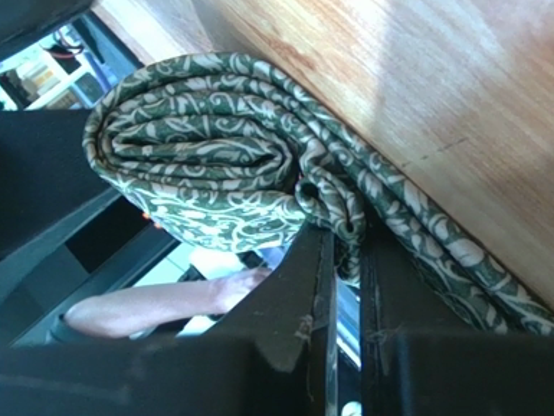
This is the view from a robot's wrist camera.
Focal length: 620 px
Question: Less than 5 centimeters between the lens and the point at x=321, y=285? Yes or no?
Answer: No

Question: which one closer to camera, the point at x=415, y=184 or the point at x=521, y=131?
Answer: Between the point at x=521, y=131 and the point at x=415, y=184, the nearer to the camera turns out to be the point at x=521, y=131.

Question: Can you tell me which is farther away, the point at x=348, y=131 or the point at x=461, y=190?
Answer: Of the point at x=348, y=131 and the point at x=461, y=190, the one sitting further away is the point at x=348, y=131.

